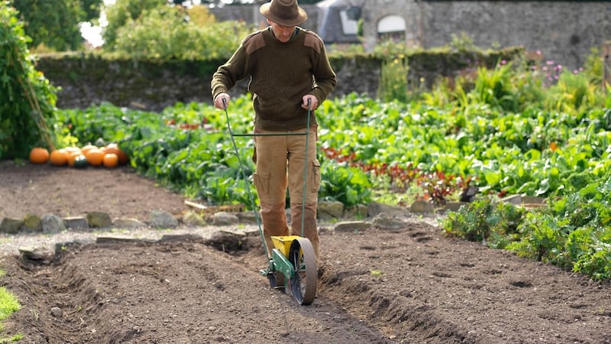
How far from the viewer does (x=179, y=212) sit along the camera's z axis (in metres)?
9.73

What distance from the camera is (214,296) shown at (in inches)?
237

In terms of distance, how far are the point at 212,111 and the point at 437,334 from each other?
458 inches

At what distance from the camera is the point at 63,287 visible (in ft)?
22.1

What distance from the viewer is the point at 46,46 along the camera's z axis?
33406mm

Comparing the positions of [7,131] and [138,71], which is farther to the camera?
[138,71]

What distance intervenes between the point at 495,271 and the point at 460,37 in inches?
961

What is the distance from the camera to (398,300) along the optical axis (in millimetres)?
5613

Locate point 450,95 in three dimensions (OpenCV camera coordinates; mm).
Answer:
(2803, -1479, 17750)

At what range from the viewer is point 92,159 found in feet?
44.8

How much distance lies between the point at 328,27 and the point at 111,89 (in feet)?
91.6

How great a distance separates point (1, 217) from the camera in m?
9.43

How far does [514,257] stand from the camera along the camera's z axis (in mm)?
6730

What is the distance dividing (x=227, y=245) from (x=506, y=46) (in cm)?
2427

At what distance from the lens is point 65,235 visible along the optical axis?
8.55 m

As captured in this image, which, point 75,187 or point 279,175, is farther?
point 75,187

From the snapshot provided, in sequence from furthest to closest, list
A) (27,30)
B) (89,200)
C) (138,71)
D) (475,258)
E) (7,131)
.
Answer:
(27,30) > (138,71) > (7,131) > (89,200) > (475,258)

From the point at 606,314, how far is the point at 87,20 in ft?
117

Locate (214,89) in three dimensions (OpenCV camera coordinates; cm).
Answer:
(-62, -56, 622)

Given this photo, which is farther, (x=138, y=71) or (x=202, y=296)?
(x=138, y=71)

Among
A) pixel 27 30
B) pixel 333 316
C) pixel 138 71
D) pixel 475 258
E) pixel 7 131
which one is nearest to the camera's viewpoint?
pixel 333 316

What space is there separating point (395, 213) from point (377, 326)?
3.93 meters

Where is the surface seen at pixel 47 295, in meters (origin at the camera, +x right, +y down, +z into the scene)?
(-1.82, 0.87, 6.52)
